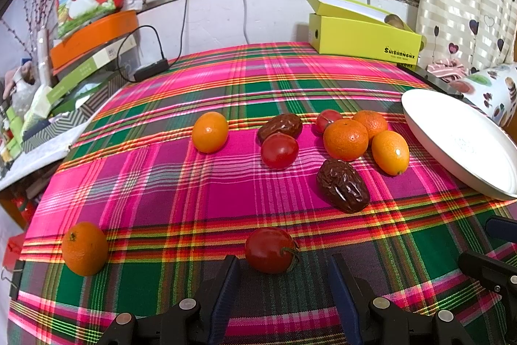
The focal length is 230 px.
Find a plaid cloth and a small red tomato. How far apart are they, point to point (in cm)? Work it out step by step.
Plaid cloth: at (173, 208), depth ≈ 15.4 cm
Small red tomato: at (270, 249), depth ≈ 11.2 cm
Gap in the image plane ≈ 7.8 cm
Depth gap = 15.4 − 11.2 = 4.2 cm
Total distance = √(gap in the image plane² + depth gap²) = √(7.8² + 4.2²) = 8.9 cm
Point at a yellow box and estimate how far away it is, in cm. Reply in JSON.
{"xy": [343, 26], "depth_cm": 37.2}
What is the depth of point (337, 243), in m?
0.14
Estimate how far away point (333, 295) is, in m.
0.10
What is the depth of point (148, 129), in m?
0.23
